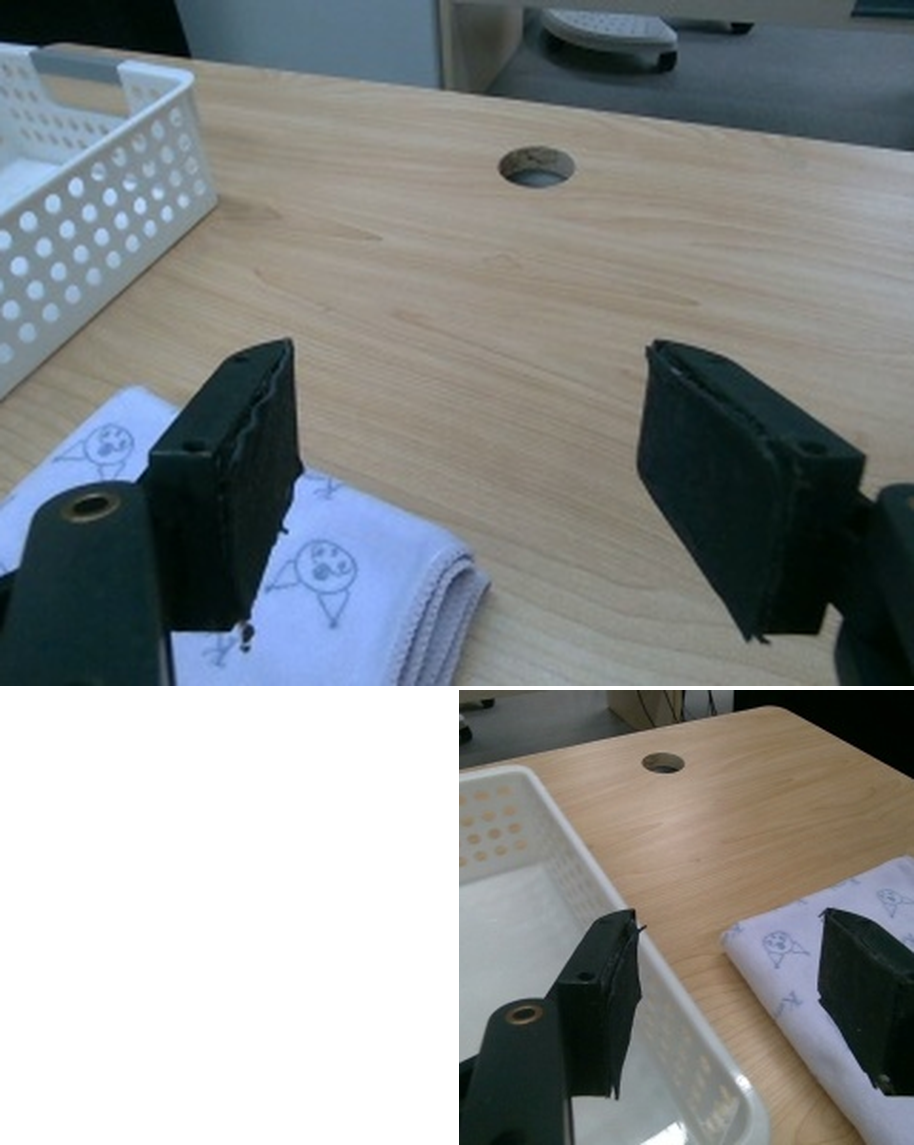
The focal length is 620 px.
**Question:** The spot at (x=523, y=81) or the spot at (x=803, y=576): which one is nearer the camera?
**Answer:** The spot at (x=803, y=576)

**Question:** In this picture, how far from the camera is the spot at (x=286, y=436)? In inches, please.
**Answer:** About 3.5 inches

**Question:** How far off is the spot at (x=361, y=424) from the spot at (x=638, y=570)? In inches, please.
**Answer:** About 4.9 inches

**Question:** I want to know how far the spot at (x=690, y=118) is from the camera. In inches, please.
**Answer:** About 61.1 inches

